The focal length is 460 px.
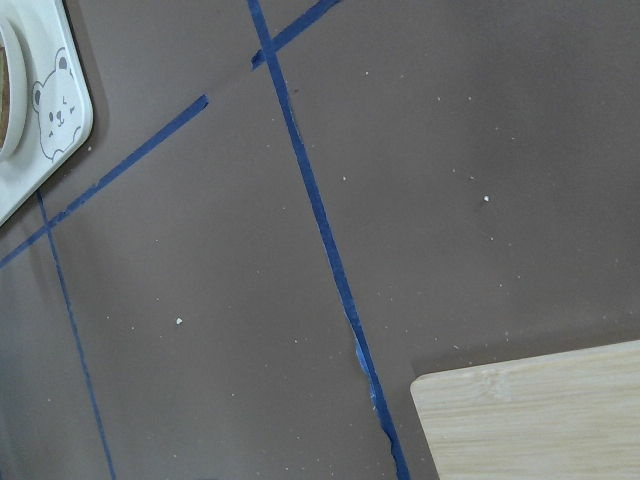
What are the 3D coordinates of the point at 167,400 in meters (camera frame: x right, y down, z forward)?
(-0.151, 0.160, 0.455)

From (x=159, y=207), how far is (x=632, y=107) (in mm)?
364

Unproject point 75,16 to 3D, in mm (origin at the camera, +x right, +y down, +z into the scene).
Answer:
(-252, -228, 472)

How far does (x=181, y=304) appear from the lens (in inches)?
16.68

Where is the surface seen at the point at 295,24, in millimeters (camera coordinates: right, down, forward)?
(-17, -145, 312)

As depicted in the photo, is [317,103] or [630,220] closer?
[630,220]

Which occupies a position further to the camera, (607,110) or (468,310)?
(468,310)

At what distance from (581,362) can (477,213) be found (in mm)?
90

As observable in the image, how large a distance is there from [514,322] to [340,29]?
20.6 cm

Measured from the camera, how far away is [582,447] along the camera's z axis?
22.2 cm

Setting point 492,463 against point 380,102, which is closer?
point 492,463

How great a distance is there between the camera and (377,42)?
279mm

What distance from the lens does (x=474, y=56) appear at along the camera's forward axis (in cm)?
24.7

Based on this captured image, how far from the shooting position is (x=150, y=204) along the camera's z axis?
1.422 feet

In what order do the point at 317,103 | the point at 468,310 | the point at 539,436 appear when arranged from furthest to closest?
the point at 317,103 > the point at 468,310 > the point at 539,436

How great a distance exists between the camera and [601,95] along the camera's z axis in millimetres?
216

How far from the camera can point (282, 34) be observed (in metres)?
0.320

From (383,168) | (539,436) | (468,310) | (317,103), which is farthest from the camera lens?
(317,103)

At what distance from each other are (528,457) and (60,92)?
0.545 m

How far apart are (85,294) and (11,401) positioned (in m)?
0.329

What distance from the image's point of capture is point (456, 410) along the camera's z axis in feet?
0.850

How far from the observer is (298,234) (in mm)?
333

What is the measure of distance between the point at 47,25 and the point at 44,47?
0.024 m
